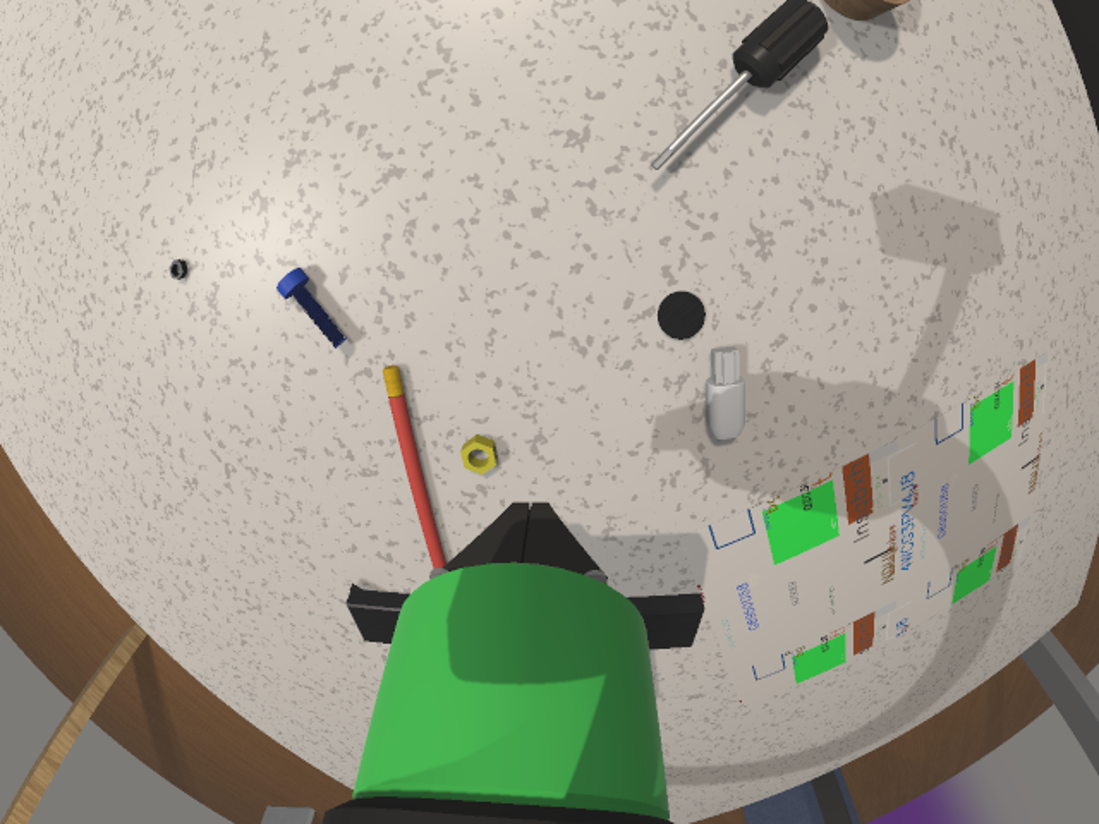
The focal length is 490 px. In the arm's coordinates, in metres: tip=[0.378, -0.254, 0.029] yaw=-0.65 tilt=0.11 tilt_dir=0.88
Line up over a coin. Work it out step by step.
Coin: at (680, 315)
Spot straight below the gripper: (539, 406)
Gap right in the image: about 0.065 m
Gap up in the image: about 0.045 m
Image right, in the arm's axes = (cos(yaw), sin(yaw)) = (cos(-0.65), sin(-0.65)) = (0.796, -0.605)
Image up, in the arm's axes = (-sin(yaw), cos(yaw)) = (0.605, 0.796)
Move = gap right * image right + gap up * image up = 0.065 * (0.796, -0.605) + 0.045 * (0.605, 0.796) = (0.079, -0.004) m
New position = tip + move = (0.378, -0.254) + (0.079, -0.004) = (0.457, -0.258) m
Distance to move = sqrt(0.079^2 + (-0.004)^2) = 0.079 m
Already lined up (within 0.02 m)? 0.079 >= 0.02, so no
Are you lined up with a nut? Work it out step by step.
Nut: at (478, 462)
Spot straight below the gripper: (539, 406)
Gap right in the image: about -0.031 m
Gap up in the image: about -0.029 m
Image right, in the arm's axes = (cos(yaw), sin(yaw)) = (cos(-0.65), sin(-0.65)) = (0.796, -0.605)
Image up, in the arm's axes = (-sin(yaw), cos(yaw)) = (0.605, 0.796)
Move = gap right * image right + gap up * image up = -0.031 * (0.796, -0.605) + (-0.029) * (0.605, 0.796) = (-0.042, -0.004) m
New position = tip + move = (0.378, -0.254) + (-0.042, -0.004) = (0.336, -0.258) m
Distance to move = sqrt((-0.042)^2 + (-0.004)^2) = 0.042 m
Lined up (within 0.02 m)? 0.042 >= 0.02, so no
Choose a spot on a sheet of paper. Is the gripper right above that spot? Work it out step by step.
Sheet of paper: at (873, 541)
Spot straight below the gripper: (539, 406)
Gap right in the image: about 0.217 m
Gap up in the image: about -0.097 m
Image right, in the arm's axes = (cos(yaw), sin(yaw)) = (cos(-0.65), sin(-0.65)) = (0.796, -0.605)
Image up, in the arm's axes = (-sin(yaw), cos(yaw)) = (0.605, 0.796)
Move = gap right * image right + gap up * image up = 0.217 * (0.796, -0.605) + (-0.097) * (0.605, 0.796) = (0.114, -0.208) m
New position = tip + move = (0.378, -0.254) + (0.114, -0.208) = (0.492, -0.462) m
Distance to move = sqrt(0.114^2 + (-0.208)^2) = 0.237 m
Lined up (within 0.02 m)? 0.237 >= 0.02, so no
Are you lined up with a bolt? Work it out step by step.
Bolt: at (309, 304)
Spot straight below the gripper: (539, 406)
Gap right in the image: about -0.104 m
Gap up in the image: about 0.056 m
Image right, in the arm's axes = (cos(yaw), sin(yaw)) = (cos(-0.65), sin(-0.65)) = (0.796, -0.605)
Image up, in the arm's axes = (-sin(yaw), cos(yaw)) = (0.605, 0.796)
Move = gap right * image right + gap up * image up = -0.104 * (0.796, -0.605) + 0.056 * (0.605, 0.796) = (-0.049, 0.107) m
New position = tip + move = (0.378, -0.254) + (-0.049, 0.107) = (0.329, -0.147) m
Distance to move = sqrt((-0.049)^2 + 0.107^2) = 0.118 m
Lined up (within 0.02 m)? 0.118 >= 0.02, so no
